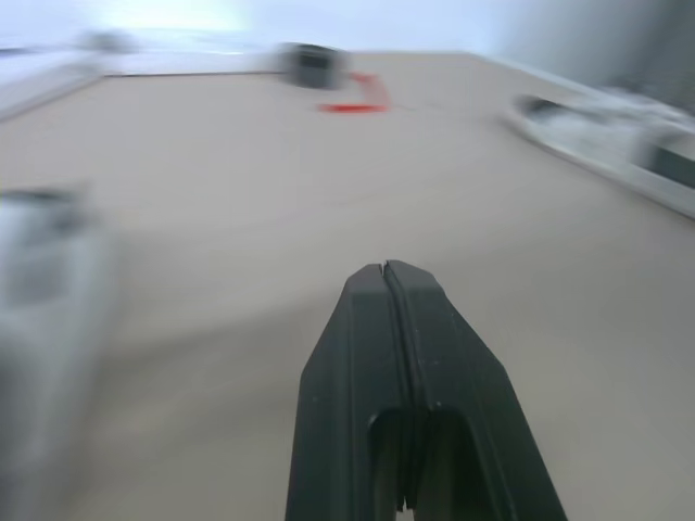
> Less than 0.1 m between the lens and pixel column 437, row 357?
Yep.
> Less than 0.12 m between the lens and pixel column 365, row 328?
Yep.
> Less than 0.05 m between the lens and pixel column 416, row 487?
Nope.
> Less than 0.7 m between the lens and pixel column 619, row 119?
Yep.
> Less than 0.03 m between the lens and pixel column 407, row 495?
Nope.
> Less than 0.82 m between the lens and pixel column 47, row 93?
Yep.
